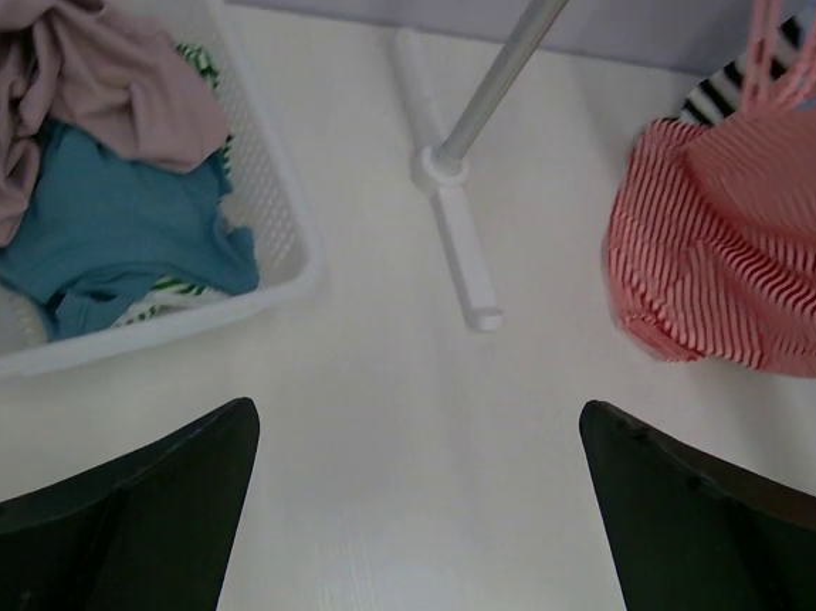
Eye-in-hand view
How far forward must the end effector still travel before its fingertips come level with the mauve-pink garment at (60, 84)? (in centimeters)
27.3 centimeters
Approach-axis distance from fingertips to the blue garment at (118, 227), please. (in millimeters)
223 millimeters
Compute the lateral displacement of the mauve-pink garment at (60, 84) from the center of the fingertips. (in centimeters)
23.9 centimeters to the left
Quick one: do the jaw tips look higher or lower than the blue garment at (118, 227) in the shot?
lower
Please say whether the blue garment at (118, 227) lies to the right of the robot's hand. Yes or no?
no
